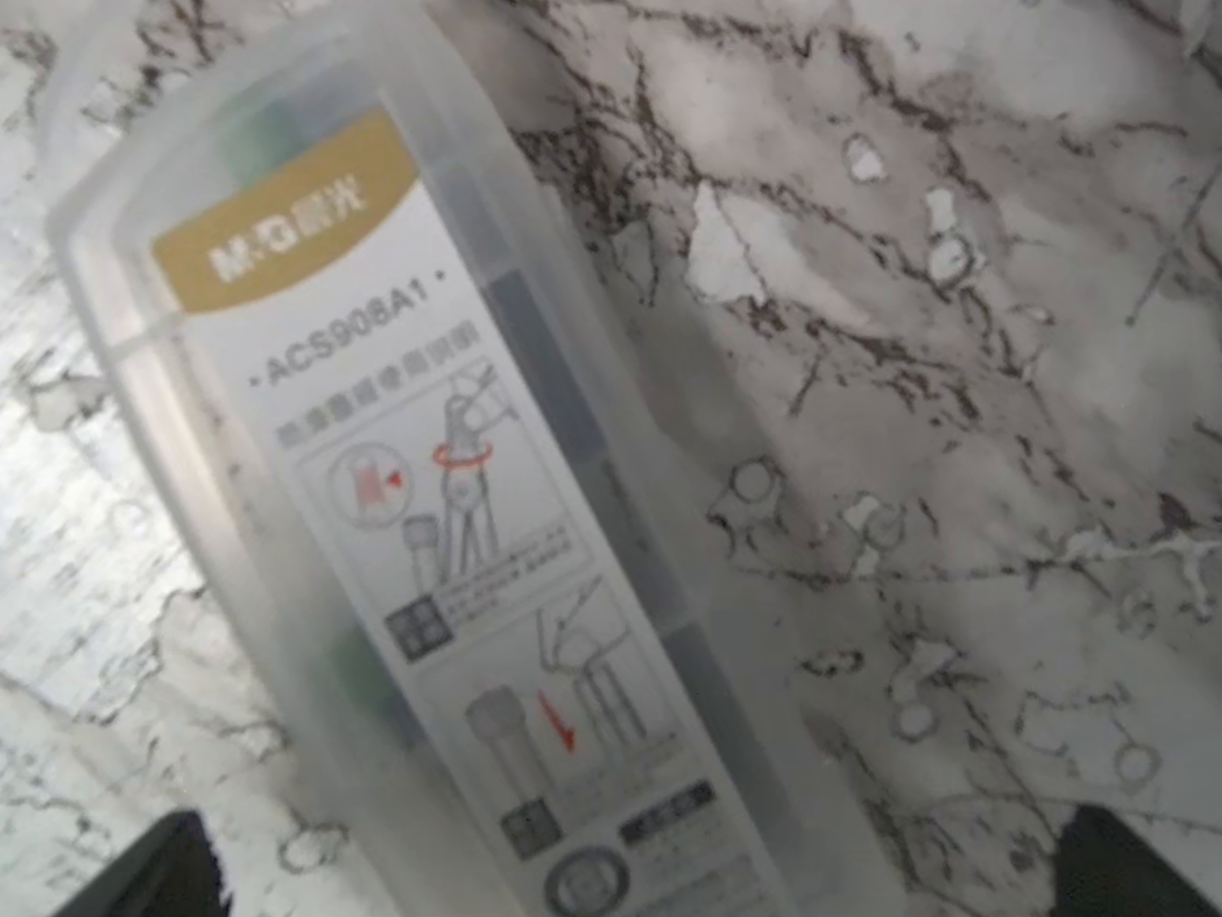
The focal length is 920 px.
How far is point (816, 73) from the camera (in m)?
0.100
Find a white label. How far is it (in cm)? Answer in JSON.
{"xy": [363, 366], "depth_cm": 8.4}
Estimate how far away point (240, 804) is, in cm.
10.9
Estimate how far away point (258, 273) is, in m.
0.082
